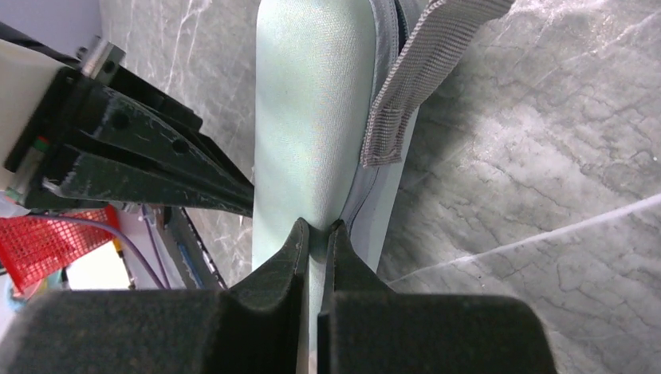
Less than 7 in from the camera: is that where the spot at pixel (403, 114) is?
yes

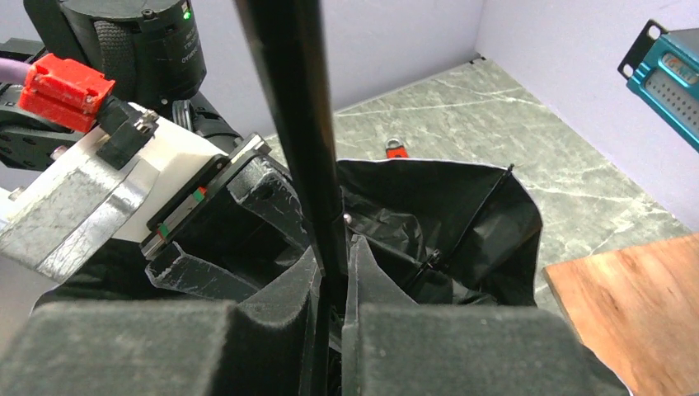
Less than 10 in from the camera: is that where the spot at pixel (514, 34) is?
no

